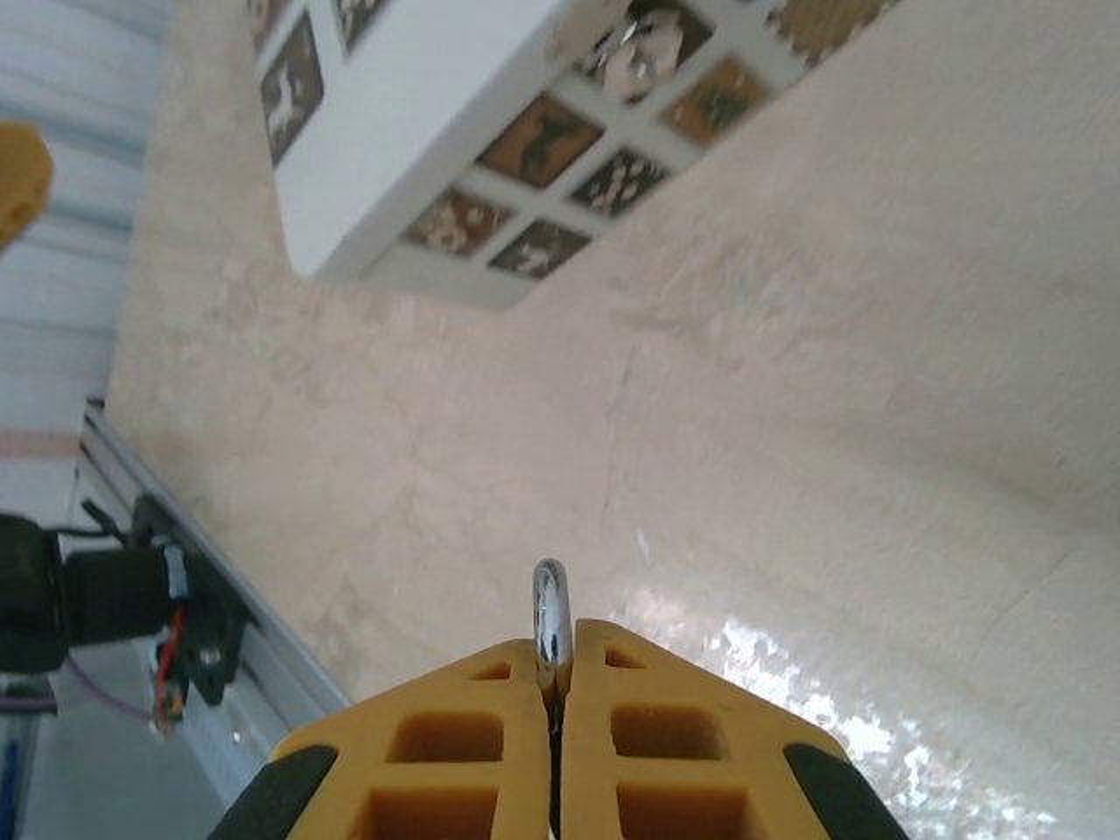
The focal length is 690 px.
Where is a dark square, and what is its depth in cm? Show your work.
Pixel: (627, 175)
Edge pixels: (592, 209), (648, 159)
Size in pixels = √((648 - 592)² + (209 - 159)²) = 75 px
True size ≈ 2.4 cm
Depth = focal length × true size / size in pixels = 690 × 2.4 / 75 = 22.1 cm
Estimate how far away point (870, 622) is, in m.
0.172
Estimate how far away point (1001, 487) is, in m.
0.155
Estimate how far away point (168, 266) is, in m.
0.544
